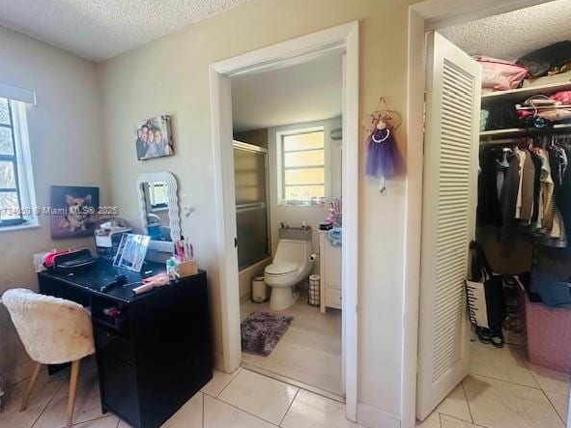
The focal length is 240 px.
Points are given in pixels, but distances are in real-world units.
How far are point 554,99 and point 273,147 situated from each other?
266cm

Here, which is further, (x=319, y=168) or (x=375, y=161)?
(x=319, y=168)

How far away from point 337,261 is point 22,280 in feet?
8.13

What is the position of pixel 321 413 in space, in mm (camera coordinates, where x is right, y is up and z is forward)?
(210, -1149, 1417)

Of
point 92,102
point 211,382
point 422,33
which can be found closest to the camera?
point 422,33

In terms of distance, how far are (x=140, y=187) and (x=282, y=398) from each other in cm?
181

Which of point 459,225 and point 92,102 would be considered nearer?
point 459,225

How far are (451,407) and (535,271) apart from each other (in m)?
1.39

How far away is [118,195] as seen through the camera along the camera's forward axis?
2.15 m

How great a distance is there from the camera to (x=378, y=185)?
1.19m

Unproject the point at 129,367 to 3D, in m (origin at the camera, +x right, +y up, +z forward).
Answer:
(-0.80, -0.80, 1.30)

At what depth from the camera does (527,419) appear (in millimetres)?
1310

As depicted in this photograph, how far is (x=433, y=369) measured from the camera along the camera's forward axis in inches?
53.5

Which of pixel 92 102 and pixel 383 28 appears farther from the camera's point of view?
pixel 92 102

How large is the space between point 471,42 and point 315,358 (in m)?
2.57

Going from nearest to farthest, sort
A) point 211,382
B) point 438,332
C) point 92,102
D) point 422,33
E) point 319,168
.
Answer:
point 422,33
point 438,332
point 211,382
point 92,102
point 319,168

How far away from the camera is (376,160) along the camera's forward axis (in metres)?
1.13

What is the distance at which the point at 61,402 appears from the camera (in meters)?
1.58

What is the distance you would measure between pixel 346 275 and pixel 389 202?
0.45 metres

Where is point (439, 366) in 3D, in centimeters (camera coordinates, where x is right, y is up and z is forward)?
(89, -88, 139)

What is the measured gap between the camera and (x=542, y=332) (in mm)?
1655

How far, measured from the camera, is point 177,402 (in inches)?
58.3

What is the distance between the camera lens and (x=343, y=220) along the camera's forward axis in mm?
1317
